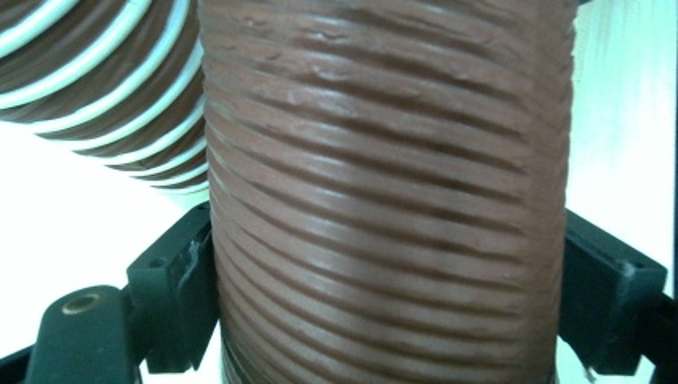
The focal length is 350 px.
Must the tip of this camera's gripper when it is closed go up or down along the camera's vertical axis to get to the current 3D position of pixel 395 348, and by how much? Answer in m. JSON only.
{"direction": "down", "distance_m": 0.018}

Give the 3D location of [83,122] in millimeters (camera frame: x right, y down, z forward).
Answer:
(-80, -22, 109)

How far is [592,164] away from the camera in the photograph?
5.78 inches

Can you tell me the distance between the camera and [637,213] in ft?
0.46

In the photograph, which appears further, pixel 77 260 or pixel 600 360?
pixel 77 260

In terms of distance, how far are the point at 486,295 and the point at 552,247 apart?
1.5 cm

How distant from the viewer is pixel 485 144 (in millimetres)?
50

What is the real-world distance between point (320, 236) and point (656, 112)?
173 mm

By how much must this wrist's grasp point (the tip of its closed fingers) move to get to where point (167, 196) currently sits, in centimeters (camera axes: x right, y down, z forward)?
(-9.8, -0.4, 6.5)

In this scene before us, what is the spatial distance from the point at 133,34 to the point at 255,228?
82 mm

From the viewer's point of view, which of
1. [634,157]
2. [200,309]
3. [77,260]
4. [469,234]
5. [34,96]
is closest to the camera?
[469,234]

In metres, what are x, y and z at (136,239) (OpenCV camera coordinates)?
(-0.101, 0.024, 0.173)

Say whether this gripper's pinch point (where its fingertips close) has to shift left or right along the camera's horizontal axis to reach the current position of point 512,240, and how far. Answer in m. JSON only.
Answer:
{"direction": "right", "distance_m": 0.016}

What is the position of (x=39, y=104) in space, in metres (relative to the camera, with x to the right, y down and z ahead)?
(-0.088, -0.026, 0.101)

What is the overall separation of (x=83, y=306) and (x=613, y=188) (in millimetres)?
181

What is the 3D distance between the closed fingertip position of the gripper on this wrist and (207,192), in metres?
0.10

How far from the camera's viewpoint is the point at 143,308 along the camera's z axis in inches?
2.56

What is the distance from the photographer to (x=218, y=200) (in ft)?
0.22

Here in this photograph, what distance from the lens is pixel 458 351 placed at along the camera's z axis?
5.5 cm

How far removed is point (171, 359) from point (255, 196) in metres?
0.04

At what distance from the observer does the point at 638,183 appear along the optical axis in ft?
0.47

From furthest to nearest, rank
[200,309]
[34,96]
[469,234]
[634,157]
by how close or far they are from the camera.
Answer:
[634,157] > [34,96] > [200,309] > [469,234]

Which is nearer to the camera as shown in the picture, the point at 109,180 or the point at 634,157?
the point at 634,157

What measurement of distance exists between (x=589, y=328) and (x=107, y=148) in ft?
0.50

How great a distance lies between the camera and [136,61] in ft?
0.34

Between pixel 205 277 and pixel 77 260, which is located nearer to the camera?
pixel 205 277

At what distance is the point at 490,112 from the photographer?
0.162ft
